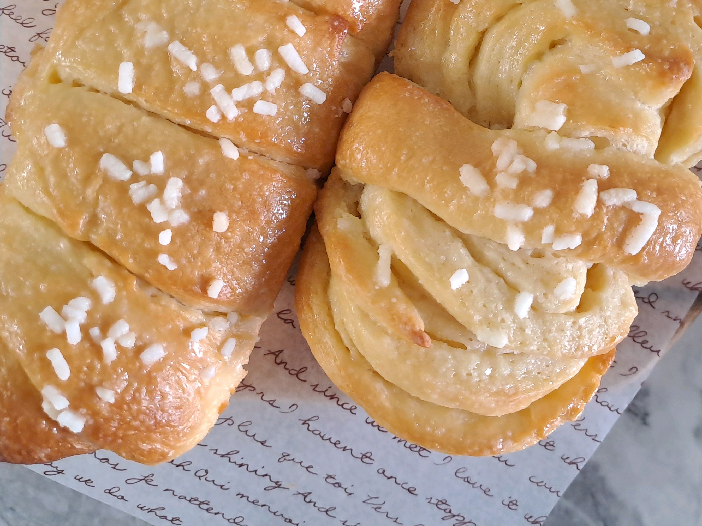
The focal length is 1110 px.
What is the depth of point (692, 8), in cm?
23.0
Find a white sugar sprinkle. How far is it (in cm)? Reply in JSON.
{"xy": [642, 226], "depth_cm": 21.6}
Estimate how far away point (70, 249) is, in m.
0.230
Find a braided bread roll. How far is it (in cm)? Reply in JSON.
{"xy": [527, 164], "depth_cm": 21.9}
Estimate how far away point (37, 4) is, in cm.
28.1
